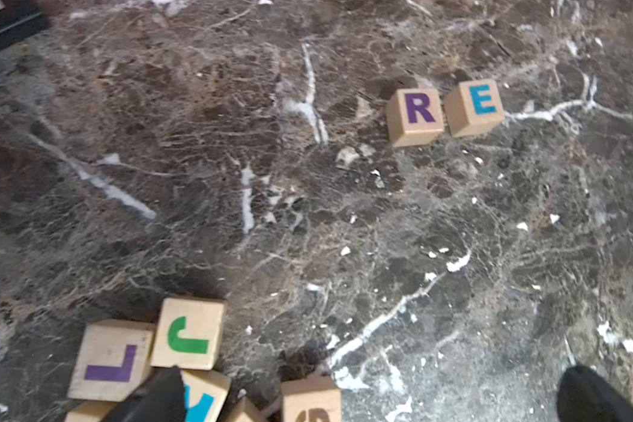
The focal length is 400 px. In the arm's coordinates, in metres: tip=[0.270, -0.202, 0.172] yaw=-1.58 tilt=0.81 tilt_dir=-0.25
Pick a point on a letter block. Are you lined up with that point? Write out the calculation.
Letter block: at (310, 398)
Where the gripper would land if lowered straight down: (301, 330)
Gap right in the picture: about 0.003 m
Gap up in the picture: about -0.028 m
Picture right, in the arm's axes = (cos(yaw), sin(yaw)) = (cos(-1.58), sin(-1.58)) = (-0.009, -1.000)
Picture up, in the arm's axes = (-sin(yaw), cos(yaw)) = (1.000, -0.009)
Move = gap right * picture right + gap up * picture up = 0.003 * (-0.009, -1.000) + (-0.028) * (1.000, -0.009) = (-0.028, -0.003) m
Target = tip + move = (0.270, -0.202) + (-0.028, -0.003) = (0.242, -0.205) m
Length of the move = sqrt((-0.028)^2 + (-0.003)^2) = 0.028 m
Lined up (within 0.02 m)? 0.028 >= 0.02, so no
